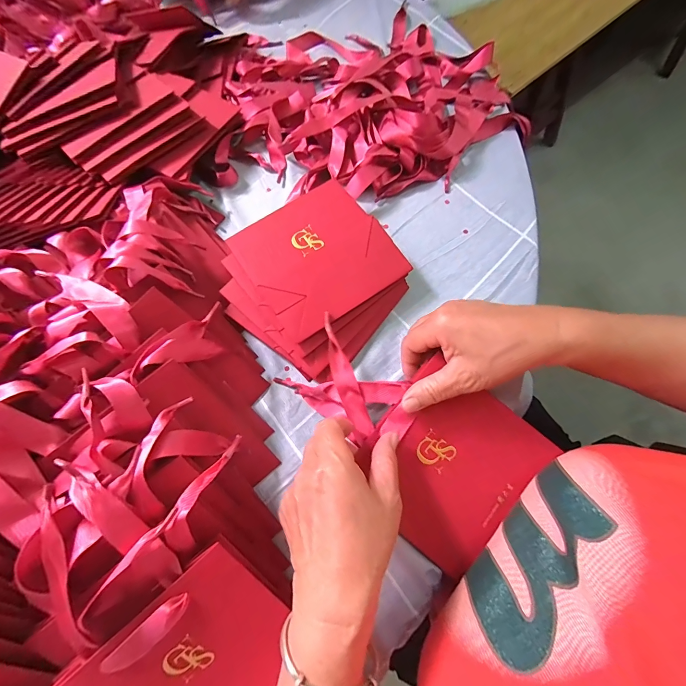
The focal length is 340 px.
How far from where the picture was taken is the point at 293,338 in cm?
32.0

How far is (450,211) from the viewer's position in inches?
15.59

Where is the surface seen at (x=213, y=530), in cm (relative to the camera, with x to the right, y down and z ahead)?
(-9.3, 13.5, 24.3)

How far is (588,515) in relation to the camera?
21.1 centimetres

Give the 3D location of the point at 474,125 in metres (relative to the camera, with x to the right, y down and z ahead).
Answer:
(0.160, -0.266, 0.411)

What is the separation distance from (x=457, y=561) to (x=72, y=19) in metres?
0.92

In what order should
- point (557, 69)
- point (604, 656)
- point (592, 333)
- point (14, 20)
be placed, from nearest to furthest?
point (604, 656), point (592, 333), point (14, 20), point (557, 69)

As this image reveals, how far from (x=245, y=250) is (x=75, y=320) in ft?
0.52

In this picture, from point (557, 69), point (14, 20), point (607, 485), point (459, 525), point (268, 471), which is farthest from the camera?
point (557, 69)

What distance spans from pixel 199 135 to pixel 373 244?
27.6 centimetres

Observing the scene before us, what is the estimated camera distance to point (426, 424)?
0.29 m

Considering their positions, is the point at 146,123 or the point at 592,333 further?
the point at 146,123

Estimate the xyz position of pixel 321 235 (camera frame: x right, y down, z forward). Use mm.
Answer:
(-23, -112, 349)

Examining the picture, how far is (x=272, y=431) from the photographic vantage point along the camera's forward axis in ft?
1.08

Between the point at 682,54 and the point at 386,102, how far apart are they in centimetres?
223.5

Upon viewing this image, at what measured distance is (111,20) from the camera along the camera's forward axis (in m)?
0.57

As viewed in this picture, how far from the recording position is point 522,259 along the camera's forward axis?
1.193ft

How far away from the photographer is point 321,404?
32.5 cm

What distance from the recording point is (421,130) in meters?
0.41

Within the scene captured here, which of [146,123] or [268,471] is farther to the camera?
[146,123]

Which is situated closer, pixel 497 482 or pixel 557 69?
pixel 497 482

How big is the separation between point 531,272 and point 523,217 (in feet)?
0.23

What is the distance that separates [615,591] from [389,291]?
10.33 inches
